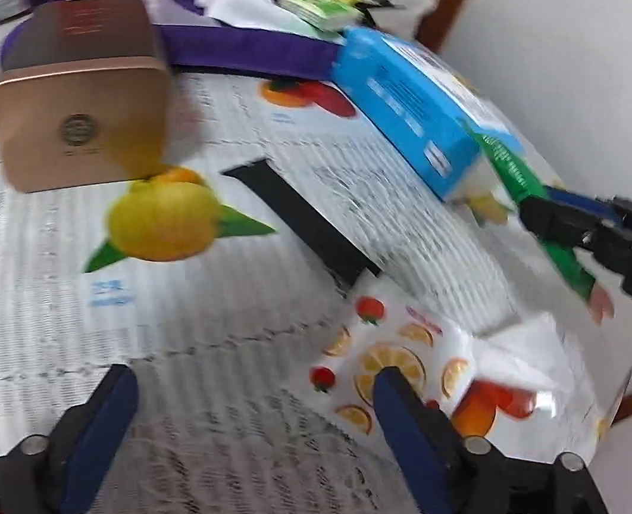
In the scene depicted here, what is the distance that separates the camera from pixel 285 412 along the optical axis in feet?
0.408

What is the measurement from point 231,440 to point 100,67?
149 mm

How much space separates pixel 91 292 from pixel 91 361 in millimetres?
28

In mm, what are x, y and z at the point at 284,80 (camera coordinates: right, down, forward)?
(-21, -144, 274)

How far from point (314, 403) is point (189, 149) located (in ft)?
0.481

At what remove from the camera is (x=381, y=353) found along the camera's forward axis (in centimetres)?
13.8

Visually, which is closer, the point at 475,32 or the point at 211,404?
the point at 211,404

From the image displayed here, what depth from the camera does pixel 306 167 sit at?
0.214m

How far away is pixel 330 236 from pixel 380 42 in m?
0.186

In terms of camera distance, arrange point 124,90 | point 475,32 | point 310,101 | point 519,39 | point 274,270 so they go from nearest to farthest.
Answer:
point 124,90
point 274,270
point 310,101
point 519,39
point 475,32

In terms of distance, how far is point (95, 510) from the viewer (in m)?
0.078

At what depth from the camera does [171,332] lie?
0.124 meters

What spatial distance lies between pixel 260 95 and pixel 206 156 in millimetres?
89

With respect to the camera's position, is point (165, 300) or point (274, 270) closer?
point (165, 300)

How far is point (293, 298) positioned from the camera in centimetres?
15.4

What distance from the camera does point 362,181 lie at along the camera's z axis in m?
0.226

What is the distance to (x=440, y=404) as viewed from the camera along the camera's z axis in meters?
0.132

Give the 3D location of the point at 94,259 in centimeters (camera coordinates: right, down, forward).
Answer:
(-8.9, 0.0, 12.8)

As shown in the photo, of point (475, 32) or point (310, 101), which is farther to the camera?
point (475, 32)

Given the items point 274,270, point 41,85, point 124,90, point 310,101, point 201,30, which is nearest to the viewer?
point 41,85

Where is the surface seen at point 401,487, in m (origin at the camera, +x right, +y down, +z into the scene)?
(0.037, 0.089, 0.121)

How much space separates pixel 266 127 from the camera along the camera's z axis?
22.6 centimetres

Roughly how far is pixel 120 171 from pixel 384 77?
204 mm
